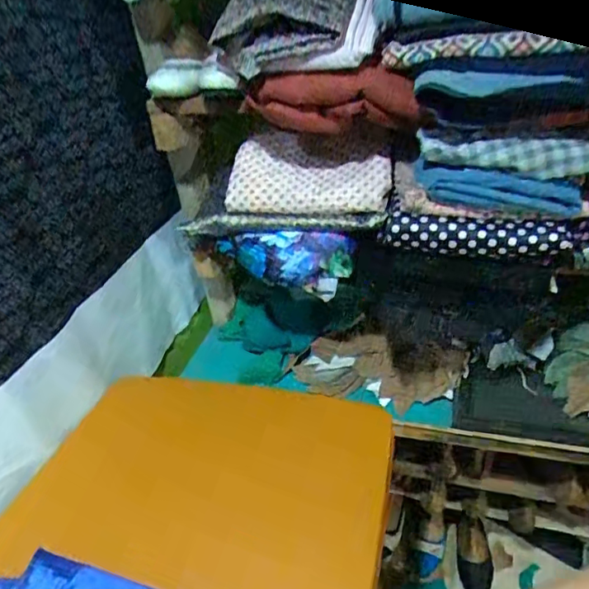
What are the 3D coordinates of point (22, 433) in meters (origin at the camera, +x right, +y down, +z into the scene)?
(-0.388, 0.198, 0.754)

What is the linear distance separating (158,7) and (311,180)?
1.107ft

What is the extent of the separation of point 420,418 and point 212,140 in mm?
564

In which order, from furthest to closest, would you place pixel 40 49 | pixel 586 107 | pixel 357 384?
pixel 357 384, pixel 40 49, pixel 586 107

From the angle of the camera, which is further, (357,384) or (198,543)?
(357,384)

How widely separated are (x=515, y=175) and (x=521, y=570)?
3.329 ft

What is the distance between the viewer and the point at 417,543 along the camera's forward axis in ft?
4.02

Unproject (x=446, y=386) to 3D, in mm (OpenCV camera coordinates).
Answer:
(256, 155, 889)

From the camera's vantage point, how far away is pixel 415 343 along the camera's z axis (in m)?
0.93

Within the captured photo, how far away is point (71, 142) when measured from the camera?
0.77m

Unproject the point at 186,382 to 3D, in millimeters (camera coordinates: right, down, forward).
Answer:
(-170, 138, 828)

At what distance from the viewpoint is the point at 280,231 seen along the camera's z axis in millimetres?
811

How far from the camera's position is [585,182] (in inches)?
24.99

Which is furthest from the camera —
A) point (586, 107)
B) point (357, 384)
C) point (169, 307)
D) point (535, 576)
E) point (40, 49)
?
point (535, 576)

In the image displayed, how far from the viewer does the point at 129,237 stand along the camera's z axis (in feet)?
2.98

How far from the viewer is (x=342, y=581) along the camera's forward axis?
84.2cm

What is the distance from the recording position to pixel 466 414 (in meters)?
0.85

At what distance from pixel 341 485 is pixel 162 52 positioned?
2.343ft

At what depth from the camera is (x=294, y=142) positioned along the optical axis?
80.8 centimetres

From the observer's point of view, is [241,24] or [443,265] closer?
[241,24]

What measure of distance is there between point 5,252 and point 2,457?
292 millimetres

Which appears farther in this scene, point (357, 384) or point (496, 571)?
point (496, 571)

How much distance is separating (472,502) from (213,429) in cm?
61.9
